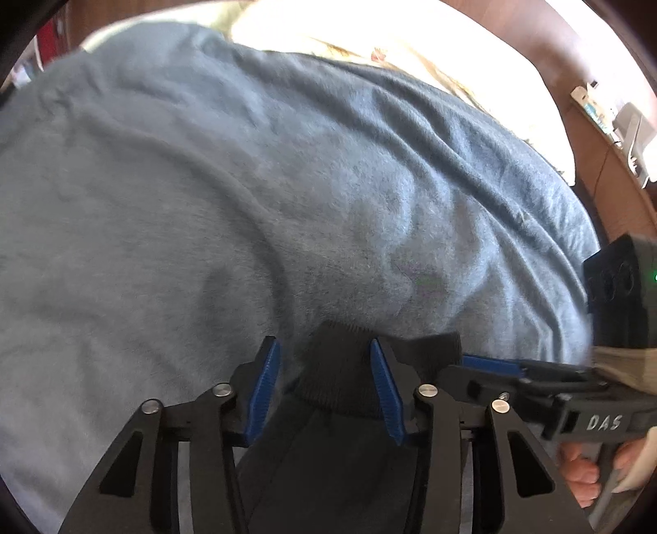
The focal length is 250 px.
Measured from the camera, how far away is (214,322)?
121mm

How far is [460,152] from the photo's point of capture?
0.703ft

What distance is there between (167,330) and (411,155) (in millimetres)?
231

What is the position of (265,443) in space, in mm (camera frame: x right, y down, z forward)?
(-30, 82, 105)

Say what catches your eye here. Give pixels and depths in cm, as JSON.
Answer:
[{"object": "blue-grey blanket", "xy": [246, 185], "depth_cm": 15.3}]

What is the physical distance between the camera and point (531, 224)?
7.95 inches

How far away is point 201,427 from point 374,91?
273 mm

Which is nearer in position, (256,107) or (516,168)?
(256,107)

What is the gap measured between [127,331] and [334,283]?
12.4 cm

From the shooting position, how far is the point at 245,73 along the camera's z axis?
7.49 inches

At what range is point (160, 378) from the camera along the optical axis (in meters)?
0.106

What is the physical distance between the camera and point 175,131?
153 mm

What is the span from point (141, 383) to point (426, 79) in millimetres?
428

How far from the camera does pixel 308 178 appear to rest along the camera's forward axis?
0.560 feet

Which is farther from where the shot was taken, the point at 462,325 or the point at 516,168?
the point at 516,168

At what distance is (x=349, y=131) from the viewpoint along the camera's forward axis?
19.9cm

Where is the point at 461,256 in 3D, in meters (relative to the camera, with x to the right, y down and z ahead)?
(0.107, -0.018, 0.180)

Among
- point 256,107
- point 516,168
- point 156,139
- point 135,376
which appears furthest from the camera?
point 516,168
